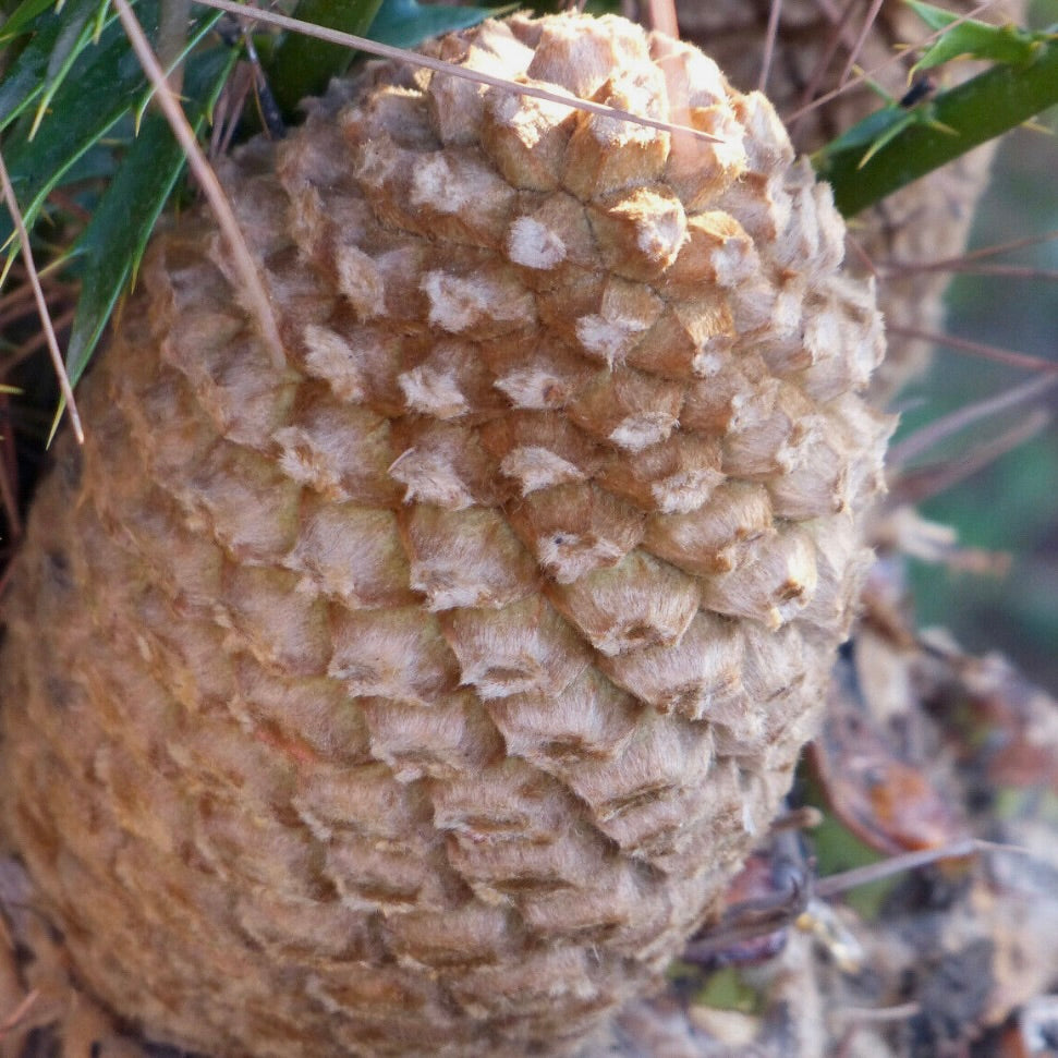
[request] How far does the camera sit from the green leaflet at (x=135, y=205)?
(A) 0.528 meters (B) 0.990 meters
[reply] (A) 0.528 meters
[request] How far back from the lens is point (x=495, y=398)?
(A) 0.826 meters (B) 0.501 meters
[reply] (B) 0.501 meters
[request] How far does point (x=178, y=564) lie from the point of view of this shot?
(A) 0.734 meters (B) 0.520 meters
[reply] (B) 0.520 meters
